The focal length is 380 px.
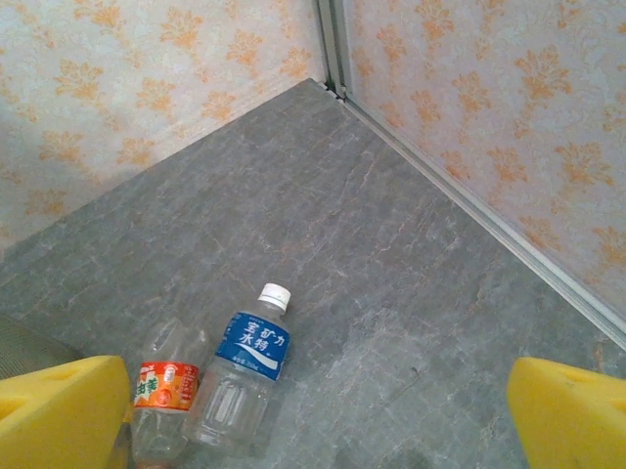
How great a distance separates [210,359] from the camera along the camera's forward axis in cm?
41.8

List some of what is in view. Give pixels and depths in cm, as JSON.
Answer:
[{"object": "blue label", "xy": [250, 352], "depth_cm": 35.5}, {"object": "red-orange label", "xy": [164, 386], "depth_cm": 35.4}]

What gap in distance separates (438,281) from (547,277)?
114mm

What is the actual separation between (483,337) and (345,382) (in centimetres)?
14.7

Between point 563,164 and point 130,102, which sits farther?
point 130,102

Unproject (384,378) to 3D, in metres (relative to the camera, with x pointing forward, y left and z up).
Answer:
(0.380, -0.068, -0.147)

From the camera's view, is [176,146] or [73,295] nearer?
[73,295]

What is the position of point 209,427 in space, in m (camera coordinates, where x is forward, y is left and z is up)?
(0.329, 0.093, -0.170)

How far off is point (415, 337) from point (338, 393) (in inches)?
3.79

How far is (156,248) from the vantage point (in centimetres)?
51.1

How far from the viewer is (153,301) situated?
47.0 centimetres

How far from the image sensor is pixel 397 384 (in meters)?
0.38

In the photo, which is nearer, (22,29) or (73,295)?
(22,29)

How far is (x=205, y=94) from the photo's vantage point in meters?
0.57

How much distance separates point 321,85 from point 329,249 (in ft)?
1.09

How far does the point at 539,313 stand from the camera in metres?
0.39

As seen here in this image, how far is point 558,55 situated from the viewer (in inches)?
12.54

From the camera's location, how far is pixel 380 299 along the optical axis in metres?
0.42
